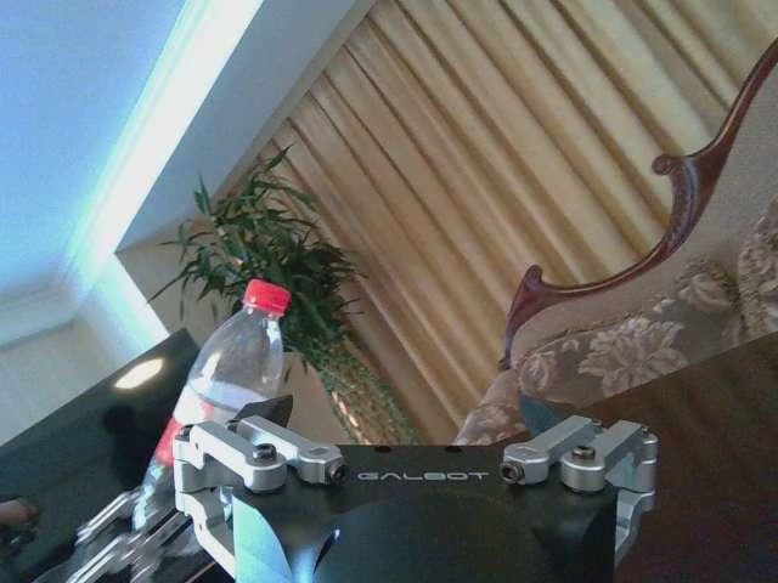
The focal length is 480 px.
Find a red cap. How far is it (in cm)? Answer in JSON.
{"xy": [265, 296], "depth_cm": 34.0}
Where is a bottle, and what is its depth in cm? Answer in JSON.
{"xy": [236, 369], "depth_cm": 33.2}
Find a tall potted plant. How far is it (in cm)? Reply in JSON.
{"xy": [247, 236], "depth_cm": 241.2}
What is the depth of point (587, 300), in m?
1.716
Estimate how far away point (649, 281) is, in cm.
155.9
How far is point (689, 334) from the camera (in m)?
1.348
